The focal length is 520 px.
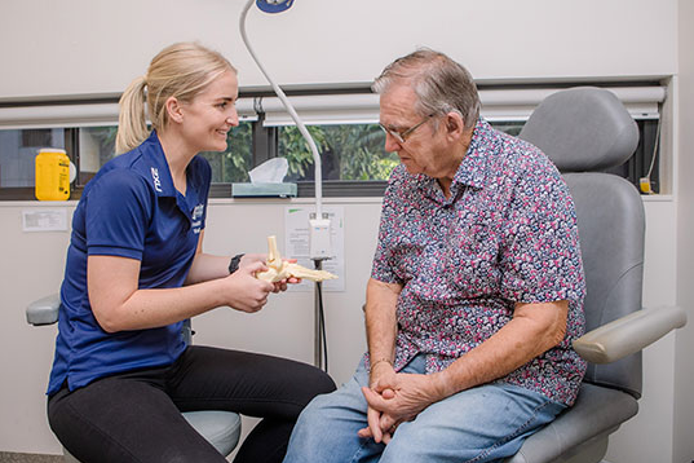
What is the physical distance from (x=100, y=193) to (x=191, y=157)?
252mm

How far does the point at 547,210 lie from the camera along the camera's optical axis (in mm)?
951

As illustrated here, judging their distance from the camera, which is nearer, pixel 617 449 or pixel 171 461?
pixel 171 461

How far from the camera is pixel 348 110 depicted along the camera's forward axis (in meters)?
1.77

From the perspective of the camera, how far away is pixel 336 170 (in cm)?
192

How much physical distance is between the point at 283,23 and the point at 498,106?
772 millimetres

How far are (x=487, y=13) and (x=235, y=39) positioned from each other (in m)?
0.84

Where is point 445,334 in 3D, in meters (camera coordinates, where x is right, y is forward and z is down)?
(0.20, 1.07, 0.21)

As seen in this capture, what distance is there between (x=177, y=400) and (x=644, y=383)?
1398 mm

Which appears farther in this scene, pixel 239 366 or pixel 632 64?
pixel 632 64

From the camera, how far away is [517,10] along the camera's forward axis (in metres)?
1.65

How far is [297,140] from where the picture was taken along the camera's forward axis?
1.92 meters

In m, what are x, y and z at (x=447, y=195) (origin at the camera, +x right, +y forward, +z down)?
(0.22, 1.13, -0.08)

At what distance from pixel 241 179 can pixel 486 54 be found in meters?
0.98

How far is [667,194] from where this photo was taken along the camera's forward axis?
5.23 feet

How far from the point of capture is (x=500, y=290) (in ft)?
3.32

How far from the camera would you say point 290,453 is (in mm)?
1005

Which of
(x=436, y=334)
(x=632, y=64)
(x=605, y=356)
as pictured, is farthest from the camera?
(x=632, y=64)

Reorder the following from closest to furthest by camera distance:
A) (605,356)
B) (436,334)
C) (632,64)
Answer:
(605,356) < (436,334) < (632,64)

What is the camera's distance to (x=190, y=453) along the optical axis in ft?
2.91

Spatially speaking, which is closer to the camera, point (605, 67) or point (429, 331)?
point (429, 331)

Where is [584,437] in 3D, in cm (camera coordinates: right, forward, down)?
(44, 95, 38)

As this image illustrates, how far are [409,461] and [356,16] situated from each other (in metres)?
1.39
